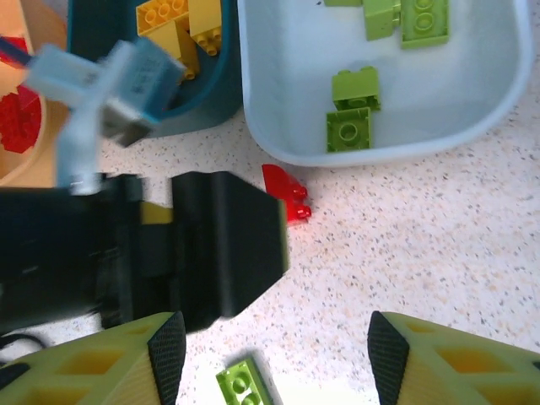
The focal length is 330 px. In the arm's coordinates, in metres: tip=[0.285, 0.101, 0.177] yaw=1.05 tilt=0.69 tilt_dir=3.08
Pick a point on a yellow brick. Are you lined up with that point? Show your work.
Yellow brick: at (170, 35)
Spot straight below the gripper: (353, 282)
Error right in the image ≈ -0.145 m
Error up in the image ≈ 0.214 m
Image right, in the arm's axes = (cos(yaw), sin(yaw)) = (cos(1.05), sin(1.05)) = (0.498, 0.867)
Image up, in the arm's axes = (-sin(yaw), cos(yaw)) = (-0.867, 0.498)
Move = error right * image right + error up * image up = -0.145 * (0.498, 0.867) + 0.214 * (-0.867, 0.498) = (-0.258, -0.019) m
Goal = tip + move = (0.285, 0.101) + (-0.258, -0.019) = (0.027, 0.082) m
Length of the move = sqrt((-0.258)^2 + (-0.019)^2) = 0.259 m
Lined up (within 0.02 m)? 0.259 >= 0.02, so no
